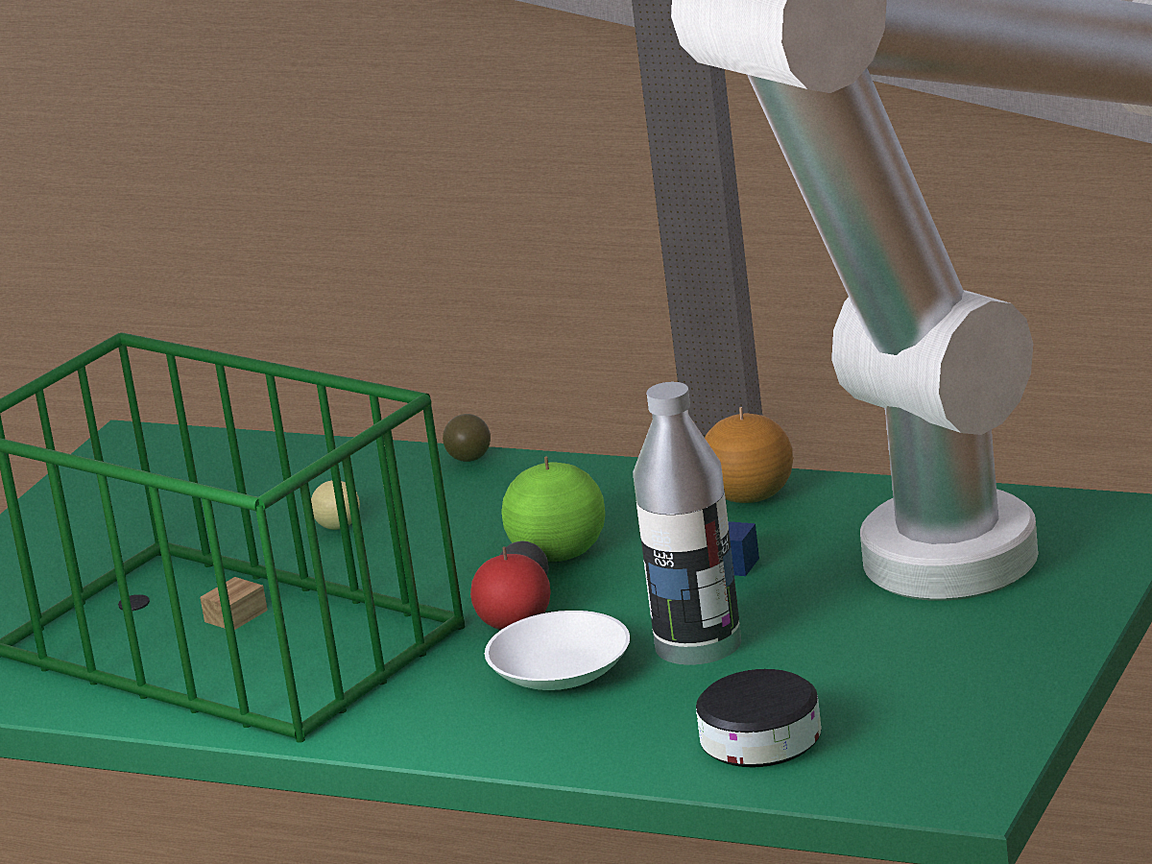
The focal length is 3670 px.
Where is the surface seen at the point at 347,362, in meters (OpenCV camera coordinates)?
(-0.317, -0.096, 5.093)

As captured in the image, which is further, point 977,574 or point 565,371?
point 565,371

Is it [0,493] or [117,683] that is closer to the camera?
[117,683]

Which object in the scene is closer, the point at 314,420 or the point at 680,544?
the point at 680,544

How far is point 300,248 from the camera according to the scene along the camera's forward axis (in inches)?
217.18

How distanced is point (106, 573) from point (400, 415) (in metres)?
0.365

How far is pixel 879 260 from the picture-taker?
2606 millimetres

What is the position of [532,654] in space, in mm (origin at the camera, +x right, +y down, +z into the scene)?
(-32, 164, 2715)

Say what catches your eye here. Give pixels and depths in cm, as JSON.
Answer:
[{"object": "bottle", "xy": [684, 536], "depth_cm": 263.7}, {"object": "bowl", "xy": [558, 649], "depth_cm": 271.9}]

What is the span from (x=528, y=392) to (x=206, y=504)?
2.333 m

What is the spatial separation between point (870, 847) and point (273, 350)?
2.803 metres

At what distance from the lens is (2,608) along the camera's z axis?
2906mm

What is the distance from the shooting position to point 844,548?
2822 millimetres

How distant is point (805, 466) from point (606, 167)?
117.9cm

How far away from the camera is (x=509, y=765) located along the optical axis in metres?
2.578

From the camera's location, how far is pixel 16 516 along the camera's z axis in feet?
9.003

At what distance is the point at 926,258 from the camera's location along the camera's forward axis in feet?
8.598

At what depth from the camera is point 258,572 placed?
9.481 ft
